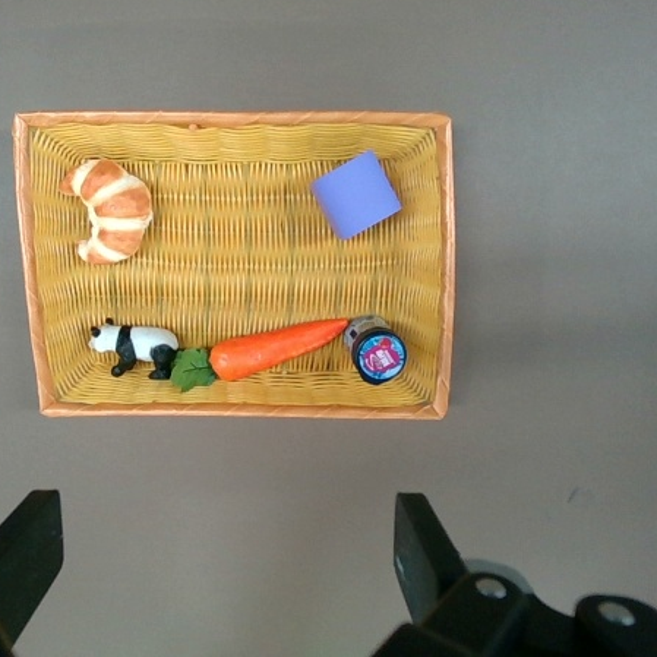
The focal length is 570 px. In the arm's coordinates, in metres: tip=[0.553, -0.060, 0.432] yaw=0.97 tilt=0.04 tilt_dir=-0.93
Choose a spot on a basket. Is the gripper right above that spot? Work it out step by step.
Basket: pixel (240, 255)
Going straight down, the gripper lands at: (258, 322)
Gap right in the picture ≈ -0.017 m
Gap up in the picture ≈ 0.069 m
Picture right, in the arm's axes = (cos(yaw), sin(yaw)) = (cos(0.97), sin(0.97)) = (0.565, 0.825)
Picture up, in the arm's axes = (-sin(yaw), cos(yaw)) = (-0.825, 0.565)
Move = gap right · picture right + gap up · picture up = -0.017 · (0.565, 0.825) + 0.069 · (-0.825, 0.565) = (-0.067, 0.025) m
Target = tip + move = (0.553, -0.060) + (-0.067, 0.025) = (0.486, -0.035) m
Length of the move = √((-0.067)² + 0.025²) = 0.072 m
Lined up (within 0.02 m)? 0.072 ≥ 0.02, so no
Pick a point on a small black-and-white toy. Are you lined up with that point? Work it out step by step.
Small black-and-white toy: pixel (136, 343)
Going straight down, the gripper lands at: (258, 322)
Gap right in the picture ≈ -0.121 m
Gap up in the picture ≈ -0.014 m
Picture right, in the arm's axes = (cos(yaw), sin(yaw)) = (cos(0.97), sin(0.97)) = (0.565, 0.825)
Picture up, in the arm's axes = (-sin(yaw), cos(yaw)) = (-0.825, 0.565)
Move = gap right · picture right + gap up · picture up = -0.121 · (0.565, 0.825) + (-0.014) · (-0.825, 0.565) = (-0.057, -0.108) m
Target = tip + move = (0.553, -0.060) + (-0.057, -0.108) = (0.496, -0.168) m
Length of the move = √((-0.057)² + (-0.108)²) = 0.122 m
Lined up (within 0.02 m)? 0.122 ≥ 0.02, so no
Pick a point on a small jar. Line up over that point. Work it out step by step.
Small jar: pixel (378, 350)
Going straight down, the gripper lands at: (258, 322)
Gap right in the picture ≈ 0.107 m
Gap up in the picture ≈ -0.015 m
Picture right, in the arm's axes = (cos(yaw), sin(yaw)) = (cos(0.97), sin(0.97)) = (0.565, 0.825)
Picture up, in the arm's axes = (-sin(yaw), cos(yaw)) = (-0.825, 0.565)
Move = gap right · picture right + gap up · picture up = 0.107 · (0.565, 0.825) + (-0.015) · (-0.825, 0.565) = (0.073, 0.080) m
Target = tip + move = (0.553, -0.060) + (0.073, 0.080) = (0.626, 0.020) m
Length of the move = √(0.073² + 0.080²) = 0.108 m
Already lined up (within 0.02 m)? 0.108 ≥ 0.02, so no
